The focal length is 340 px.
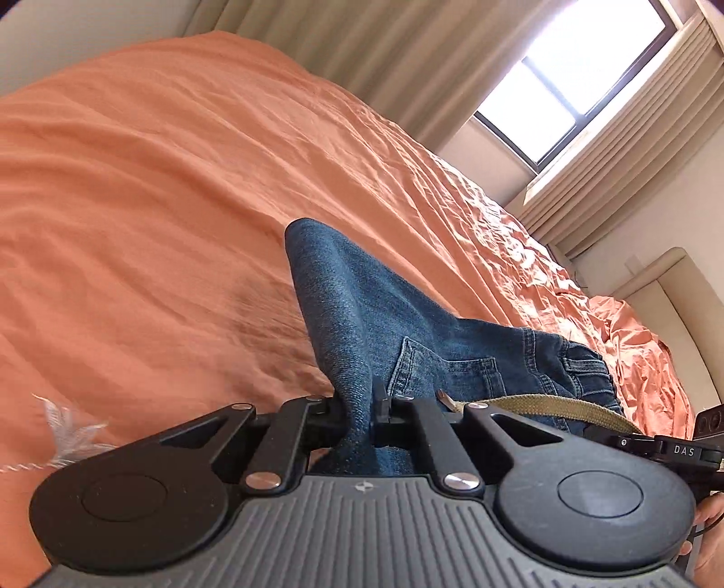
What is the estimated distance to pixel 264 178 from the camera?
385 mm

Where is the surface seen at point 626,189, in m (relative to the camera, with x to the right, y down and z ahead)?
(1.561, -0.672, 1.470)

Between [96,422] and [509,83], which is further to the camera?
[509,83]

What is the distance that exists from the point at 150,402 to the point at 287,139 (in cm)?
42.9

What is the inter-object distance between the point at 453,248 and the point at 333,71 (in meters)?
1.151

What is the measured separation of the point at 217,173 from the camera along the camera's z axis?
0.335 metres

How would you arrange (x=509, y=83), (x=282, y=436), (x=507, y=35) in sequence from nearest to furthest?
(x=282, y=436) → (x=507, y=35) → (x=509, y=83)

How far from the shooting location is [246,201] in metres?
0.332

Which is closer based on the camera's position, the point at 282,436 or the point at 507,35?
the point at 282,436

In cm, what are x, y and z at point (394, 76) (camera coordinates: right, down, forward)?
(13.6, -99.9, 124.2)

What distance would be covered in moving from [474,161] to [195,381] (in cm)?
176.9

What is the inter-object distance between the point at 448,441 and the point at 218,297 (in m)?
0.237

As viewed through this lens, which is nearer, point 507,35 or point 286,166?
point 286,166

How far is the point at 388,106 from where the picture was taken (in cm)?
135.1

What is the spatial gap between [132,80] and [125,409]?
19.01 inches

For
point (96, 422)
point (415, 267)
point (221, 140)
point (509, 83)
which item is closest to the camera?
point (96, 422)

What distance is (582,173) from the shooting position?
1455 millimetres

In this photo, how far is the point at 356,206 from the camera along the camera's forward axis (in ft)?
1.588

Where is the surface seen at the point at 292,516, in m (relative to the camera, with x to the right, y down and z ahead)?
(-0.013, 0.038, 0.050)

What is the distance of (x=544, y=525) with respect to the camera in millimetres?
43

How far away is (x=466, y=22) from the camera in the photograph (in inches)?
40.36

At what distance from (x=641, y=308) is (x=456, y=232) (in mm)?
1343

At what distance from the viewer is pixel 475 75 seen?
118.0 cm
